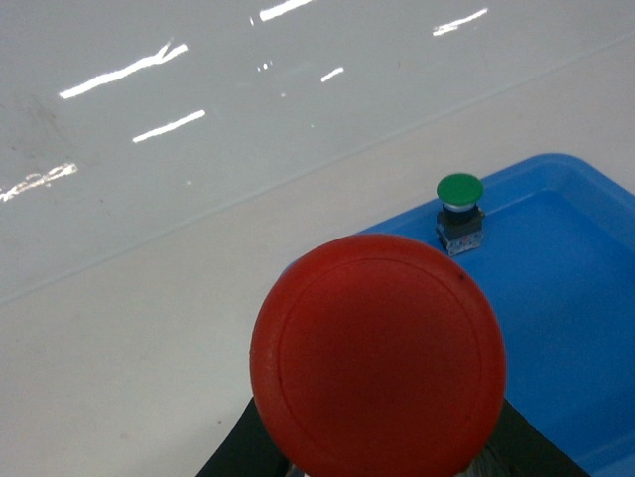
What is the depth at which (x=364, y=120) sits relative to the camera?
1.746 feet

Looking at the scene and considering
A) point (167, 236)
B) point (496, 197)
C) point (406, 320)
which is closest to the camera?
point (406, 320)

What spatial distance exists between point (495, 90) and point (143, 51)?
455 mm

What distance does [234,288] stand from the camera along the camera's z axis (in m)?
0.435

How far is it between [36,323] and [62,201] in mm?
151

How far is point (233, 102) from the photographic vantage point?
19.18 inches

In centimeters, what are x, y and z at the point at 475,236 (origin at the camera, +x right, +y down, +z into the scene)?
(13.9, -1.2, 36.9)

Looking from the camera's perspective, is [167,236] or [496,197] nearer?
[496,197]

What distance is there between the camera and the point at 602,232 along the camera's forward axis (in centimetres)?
36.5

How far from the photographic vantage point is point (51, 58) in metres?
0.429

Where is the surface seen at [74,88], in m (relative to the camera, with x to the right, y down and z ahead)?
(-0.282, -0.181, 0.446)

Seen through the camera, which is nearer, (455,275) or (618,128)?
(455,275)

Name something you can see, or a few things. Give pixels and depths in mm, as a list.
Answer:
- red cap [377,362]: 60 mm

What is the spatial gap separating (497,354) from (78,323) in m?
0.510

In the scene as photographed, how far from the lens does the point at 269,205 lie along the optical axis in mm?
511

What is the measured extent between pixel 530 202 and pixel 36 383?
54.6 centimetres

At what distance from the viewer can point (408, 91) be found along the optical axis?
0.529 meters

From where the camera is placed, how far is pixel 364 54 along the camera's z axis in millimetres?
498
